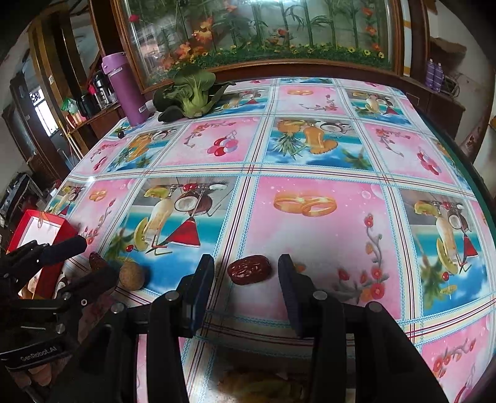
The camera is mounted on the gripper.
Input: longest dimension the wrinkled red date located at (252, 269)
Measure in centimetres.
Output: 2.7
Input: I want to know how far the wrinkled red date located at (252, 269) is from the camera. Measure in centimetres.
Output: 11.5
